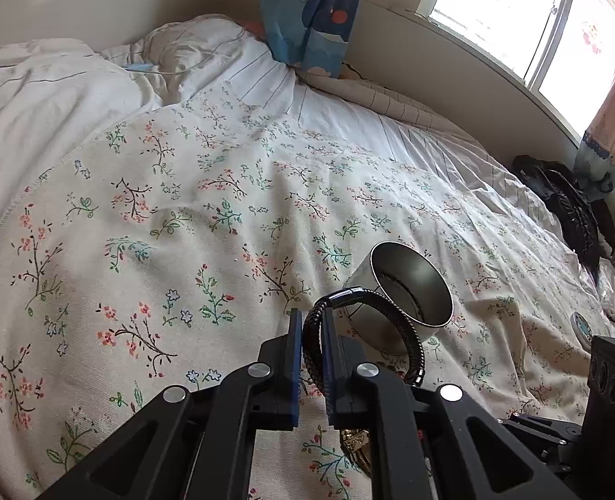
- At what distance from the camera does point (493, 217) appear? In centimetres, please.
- 53 centimeters
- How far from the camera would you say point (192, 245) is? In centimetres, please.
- 22 centimeters
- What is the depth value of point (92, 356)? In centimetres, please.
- 10 centimeters
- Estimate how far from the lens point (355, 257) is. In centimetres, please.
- 29 centimeters
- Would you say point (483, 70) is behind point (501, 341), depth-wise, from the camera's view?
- yes
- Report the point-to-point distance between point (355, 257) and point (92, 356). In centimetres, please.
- 26 centimeters
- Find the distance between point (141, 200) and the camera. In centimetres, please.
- 23 centimeters
